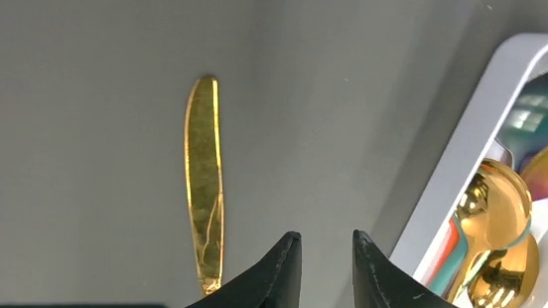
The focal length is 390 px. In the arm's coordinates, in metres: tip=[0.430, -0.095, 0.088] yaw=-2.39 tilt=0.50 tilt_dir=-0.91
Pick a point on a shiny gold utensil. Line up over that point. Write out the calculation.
Shiny gold utensil: at (204, 170)
Where the gripper would land: (320, 181)
Error right in the image ≈ -0.063 m
Error up in the image ≈ 0.008 m
Image right, in the arm's axes = (cos(yaw), sin(yaw)) = (cos(-2.39), sin(-2.39)) = (-0.731, -0.683)
Image up, in the arm's axes = (-sin(yaw), cos(yaw)) = (0.683, -0.731)
Move = error right · image right + error up · image up = -0.063 · (-0.731, -0.683) + 0.008 · (0.683, -0.731) = (0.052, 0.037) m
Goal = tip + move = (0.430, -0.095) + (0.052, 0.037) = (0.482, -0.058) m
Length of the move = √(0.052² + 0.037²) = 0.064 m
Already lined up (within 0.02 m)? 0.064 ≥ 0.02, so no
